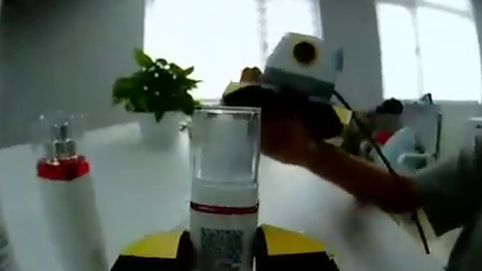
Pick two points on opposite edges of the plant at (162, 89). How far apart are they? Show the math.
True size ≈ 31.9 cm
Endpoints: (124, 76), (198, 101)
Apparent size = √((198 − 124)² + (101 − 76)²) = 78 px
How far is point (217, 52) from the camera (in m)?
2.467
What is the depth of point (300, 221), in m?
0.330
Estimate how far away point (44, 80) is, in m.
2.621
